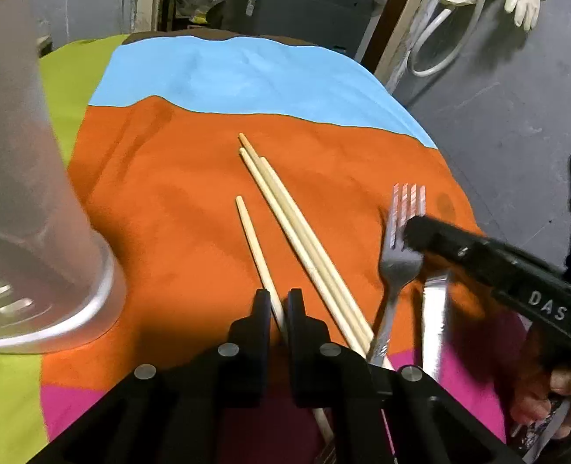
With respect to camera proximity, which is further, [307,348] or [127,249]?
[127,249]

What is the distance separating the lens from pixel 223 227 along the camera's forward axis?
141 mm

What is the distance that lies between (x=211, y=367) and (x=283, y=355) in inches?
1.98

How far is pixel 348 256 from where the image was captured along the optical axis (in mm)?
153

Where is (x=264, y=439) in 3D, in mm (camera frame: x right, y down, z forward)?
(-8, 88, 88)

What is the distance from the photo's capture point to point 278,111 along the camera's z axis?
0.213 m

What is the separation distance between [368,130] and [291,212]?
0.449 feet

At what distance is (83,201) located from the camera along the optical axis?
122 mm

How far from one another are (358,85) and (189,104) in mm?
199

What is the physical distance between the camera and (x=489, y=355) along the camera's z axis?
0.136m

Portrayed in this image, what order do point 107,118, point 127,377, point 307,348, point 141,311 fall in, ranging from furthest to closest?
1. point 107,118
2. point 141,311
3. point 307,348
4. point 127,377

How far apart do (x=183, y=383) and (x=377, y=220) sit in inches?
6.10

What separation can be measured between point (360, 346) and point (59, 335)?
0.453 feet

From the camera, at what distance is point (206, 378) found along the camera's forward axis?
6.5 cm

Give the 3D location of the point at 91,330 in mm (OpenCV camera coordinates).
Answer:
(-82, 43, 87)

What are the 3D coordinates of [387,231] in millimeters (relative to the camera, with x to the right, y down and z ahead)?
(66, 0, 164)

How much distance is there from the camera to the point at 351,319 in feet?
0.421

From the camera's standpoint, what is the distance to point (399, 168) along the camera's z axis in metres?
0.217

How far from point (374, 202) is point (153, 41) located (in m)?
0.296

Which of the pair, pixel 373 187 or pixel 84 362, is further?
pixel 373 187

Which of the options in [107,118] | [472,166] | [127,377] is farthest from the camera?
[472,166]

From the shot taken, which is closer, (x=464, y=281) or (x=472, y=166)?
(x=464, y=281)

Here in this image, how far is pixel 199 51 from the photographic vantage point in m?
0.227
